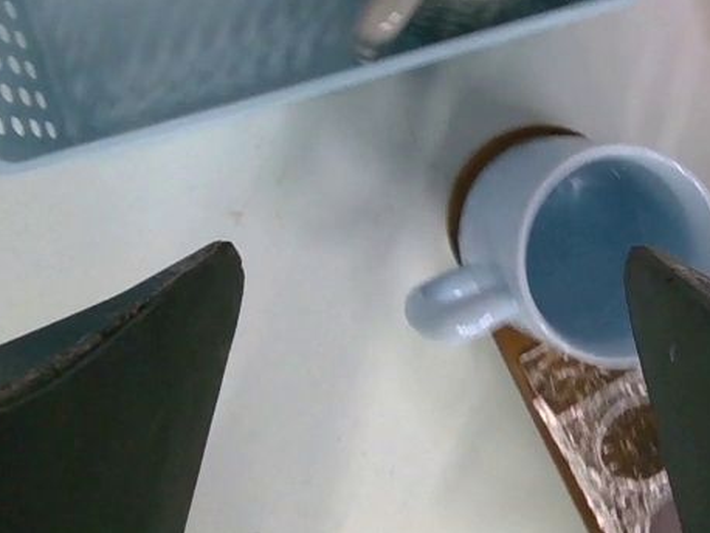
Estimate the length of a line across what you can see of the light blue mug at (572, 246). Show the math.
Physical size ≈ 8.4 cm
Edge pixels: (556, 348), (590, 140)
Apparent size = √((590 − 556)² + (348 − 140)²) = 211 px
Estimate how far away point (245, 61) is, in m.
0.348
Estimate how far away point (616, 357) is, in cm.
26.9
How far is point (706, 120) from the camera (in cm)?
39.9
